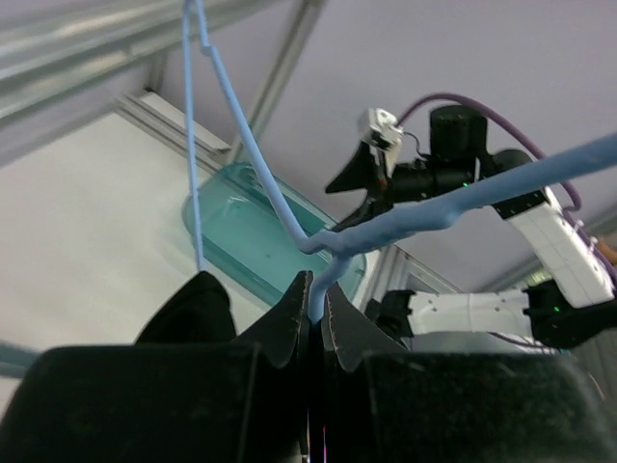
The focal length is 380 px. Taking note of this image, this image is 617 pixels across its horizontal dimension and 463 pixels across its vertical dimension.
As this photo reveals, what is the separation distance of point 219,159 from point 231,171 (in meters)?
0.068

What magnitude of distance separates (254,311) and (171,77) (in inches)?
25.06

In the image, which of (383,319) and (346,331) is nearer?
(346,331)

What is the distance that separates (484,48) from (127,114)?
74.9 centimetres

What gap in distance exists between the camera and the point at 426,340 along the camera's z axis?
2.852 ft

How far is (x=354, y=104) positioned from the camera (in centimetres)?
82.4

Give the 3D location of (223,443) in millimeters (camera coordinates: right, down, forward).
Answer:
(-7, 17, 29)

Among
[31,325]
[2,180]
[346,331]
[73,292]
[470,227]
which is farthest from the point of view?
[470,227]

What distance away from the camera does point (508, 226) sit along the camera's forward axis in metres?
0.878

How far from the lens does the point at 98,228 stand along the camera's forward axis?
0.664m

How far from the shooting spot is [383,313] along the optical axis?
702 mm

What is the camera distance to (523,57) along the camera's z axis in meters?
0.661

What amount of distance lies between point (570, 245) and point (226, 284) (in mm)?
557

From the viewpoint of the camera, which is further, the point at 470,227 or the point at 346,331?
the point at 470,227

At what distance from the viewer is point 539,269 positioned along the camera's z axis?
2.968 feet

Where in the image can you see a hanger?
(482,192)

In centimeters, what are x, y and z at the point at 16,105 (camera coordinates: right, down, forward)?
(-14.6, -6.2, 18.3)

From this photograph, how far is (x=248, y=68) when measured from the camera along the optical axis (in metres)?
0.857
